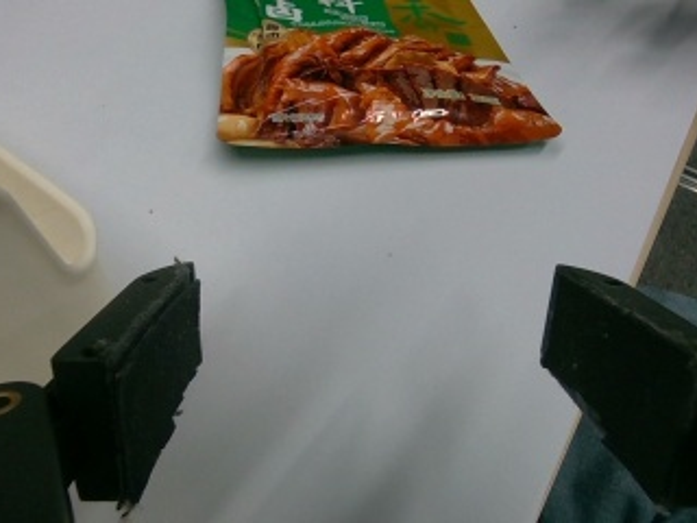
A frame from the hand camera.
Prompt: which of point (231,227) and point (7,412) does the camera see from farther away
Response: point (231,227)

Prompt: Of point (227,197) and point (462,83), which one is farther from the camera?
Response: point (462,83)

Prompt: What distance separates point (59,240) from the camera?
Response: 0.184 m

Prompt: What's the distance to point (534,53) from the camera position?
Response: 0.289 m

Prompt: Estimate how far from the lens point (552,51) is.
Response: 0.292 m

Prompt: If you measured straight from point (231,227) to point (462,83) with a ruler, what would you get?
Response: 0.143 m

